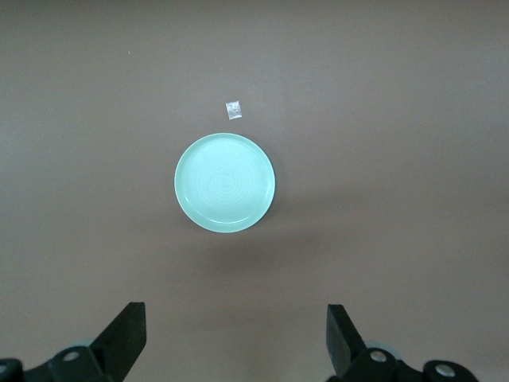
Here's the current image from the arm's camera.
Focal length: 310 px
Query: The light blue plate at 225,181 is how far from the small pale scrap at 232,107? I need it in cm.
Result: 13.6 cm
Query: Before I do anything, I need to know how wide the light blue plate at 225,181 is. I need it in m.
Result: 0.186 m
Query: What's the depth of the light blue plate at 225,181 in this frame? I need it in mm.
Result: 582 mm
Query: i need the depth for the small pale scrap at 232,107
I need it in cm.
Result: 56.2 cm
